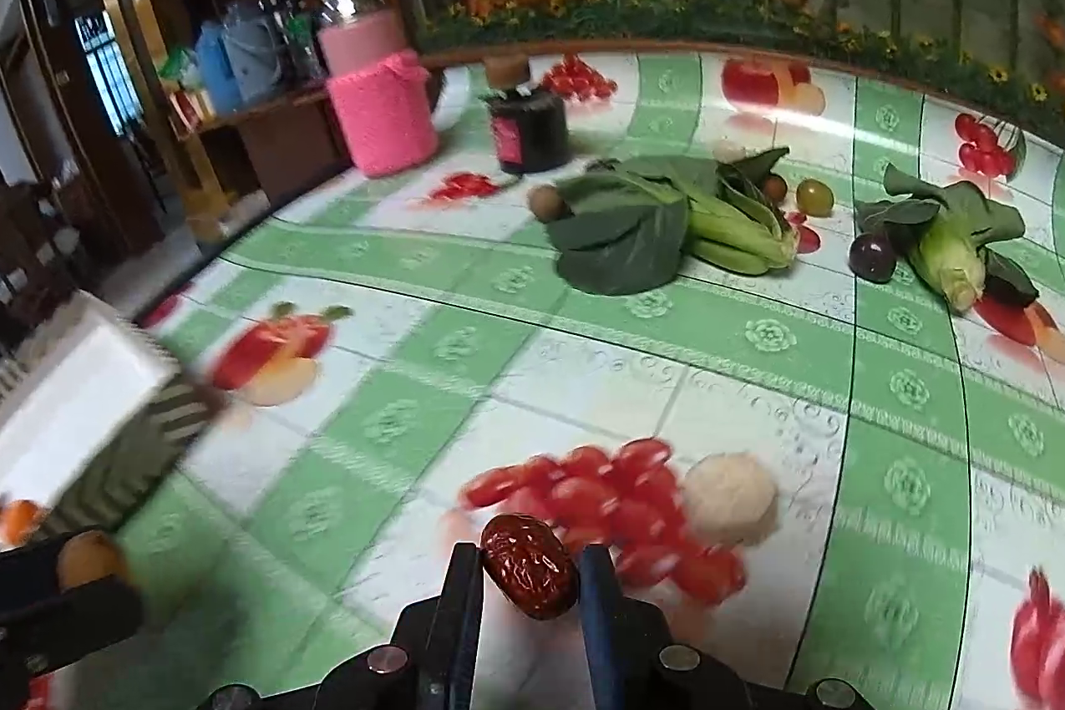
### The brown round fruit near (91, 555) doesn't move. Which way, right or left, does the wrinkled red date need to travel in the image to reach it?
left

### Is the wrinkled red date too wide to go between the gripper's fingers at their full opening of 5 cm? (Y/N)
N

